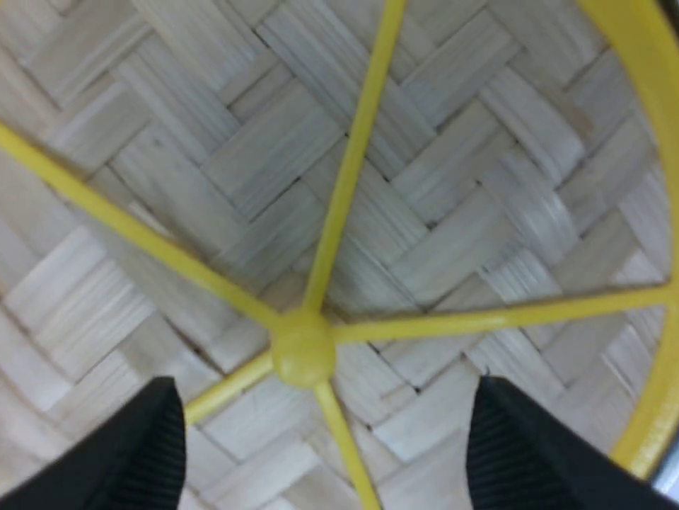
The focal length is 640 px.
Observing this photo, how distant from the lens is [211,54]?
0.143 metres

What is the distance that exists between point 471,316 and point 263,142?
0.067m

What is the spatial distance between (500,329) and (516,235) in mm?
24

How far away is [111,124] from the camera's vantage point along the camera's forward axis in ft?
0.475

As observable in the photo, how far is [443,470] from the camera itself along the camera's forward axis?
0.559 ft

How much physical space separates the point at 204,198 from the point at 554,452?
9.5 centimetres

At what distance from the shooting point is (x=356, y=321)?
6.29 inches

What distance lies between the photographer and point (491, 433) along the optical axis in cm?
10.6

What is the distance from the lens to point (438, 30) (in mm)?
149

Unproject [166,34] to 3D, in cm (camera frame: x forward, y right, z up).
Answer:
(14.2, -3.9, 4.9)

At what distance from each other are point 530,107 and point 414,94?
0.093 feet

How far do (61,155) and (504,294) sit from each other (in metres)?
0.112

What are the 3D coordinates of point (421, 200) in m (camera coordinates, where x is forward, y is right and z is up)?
(0.153, 0.020, 0.013)

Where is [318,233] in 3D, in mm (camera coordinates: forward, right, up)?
(154, -5, 5)

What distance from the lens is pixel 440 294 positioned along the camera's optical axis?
0.159 m

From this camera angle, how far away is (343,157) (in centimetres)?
15.2

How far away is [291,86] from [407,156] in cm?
3.2

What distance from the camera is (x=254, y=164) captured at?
149mm
